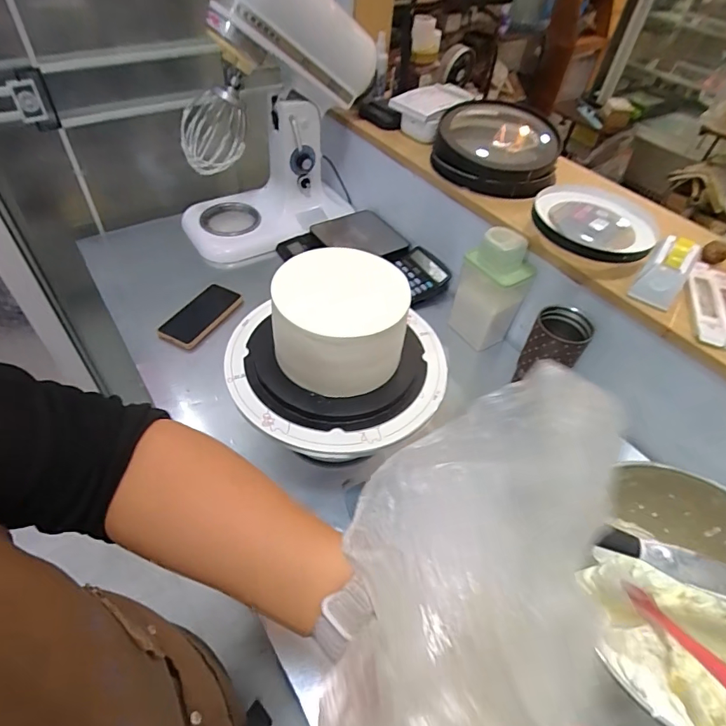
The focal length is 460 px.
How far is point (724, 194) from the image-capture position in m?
1.90

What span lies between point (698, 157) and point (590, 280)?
208.8 cm

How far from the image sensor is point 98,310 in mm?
1554

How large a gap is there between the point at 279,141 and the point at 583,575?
3.204 feet

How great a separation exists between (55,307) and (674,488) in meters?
1.33

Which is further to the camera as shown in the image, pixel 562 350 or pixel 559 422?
pixel 562 350

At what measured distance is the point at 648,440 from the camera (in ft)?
2.18

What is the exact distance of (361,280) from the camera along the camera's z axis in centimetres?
57.5

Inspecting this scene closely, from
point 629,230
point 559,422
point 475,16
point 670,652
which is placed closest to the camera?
point 559,422

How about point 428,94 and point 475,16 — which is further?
point 475,16

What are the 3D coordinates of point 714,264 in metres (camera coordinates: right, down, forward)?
(0.542, -0.152, 0.729)

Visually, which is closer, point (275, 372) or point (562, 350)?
point (275, 372)

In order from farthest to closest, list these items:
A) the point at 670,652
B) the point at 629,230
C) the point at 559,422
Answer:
the point at 629,230, the point at 670,652, the point at 559,422

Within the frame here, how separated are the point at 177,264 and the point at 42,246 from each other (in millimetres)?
670

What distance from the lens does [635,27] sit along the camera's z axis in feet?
7.12

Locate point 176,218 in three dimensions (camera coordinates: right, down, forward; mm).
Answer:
(-446, -345, 1074)

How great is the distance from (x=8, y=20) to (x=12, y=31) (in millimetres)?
17

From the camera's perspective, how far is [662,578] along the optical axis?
1.677 feet

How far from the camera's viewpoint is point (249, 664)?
113.8cm

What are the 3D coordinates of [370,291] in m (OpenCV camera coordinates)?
(0.008, -0.090, 0.575)

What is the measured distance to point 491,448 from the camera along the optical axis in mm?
202

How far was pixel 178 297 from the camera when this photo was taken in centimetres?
106.5

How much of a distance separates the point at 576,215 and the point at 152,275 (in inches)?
35.20
